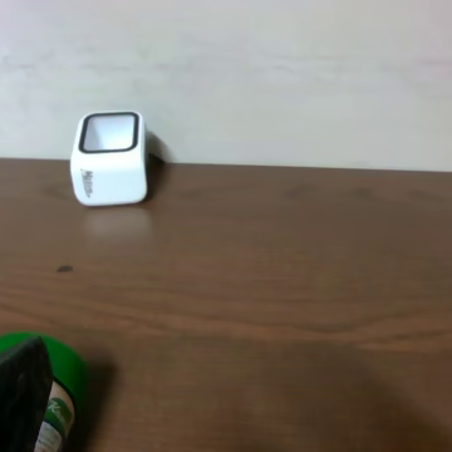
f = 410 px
If this image were displayed mirrored, would the scanner show up on the left or right half?
Answer: right
If the two vertical halves of the frame changed places, would the green-lidded jar be found to the right of the centre line?
Answer: yes
Facing the lens head-on, would the green-lidded jar be off to your right or left?
Answer: right
If a horizontal line swept up the image from its bottom edge, which would it touch first, the green-lidded jar or the scanner?
Answer: the green-lidded jar
If you push the scanner sideways from its left side, as seen from the camera, does it move toward the gripper or away from the gripper?
Answer: toward the gripper
